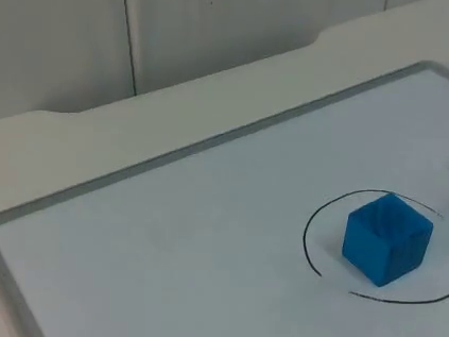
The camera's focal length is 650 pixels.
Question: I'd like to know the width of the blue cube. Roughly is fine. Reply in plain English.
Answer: To grasp the blue cube, the gripper must open about 75mm.

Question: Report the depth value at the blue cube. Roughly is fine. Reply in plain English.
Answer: The z-distance from the camera to the blue cube is 520mm.

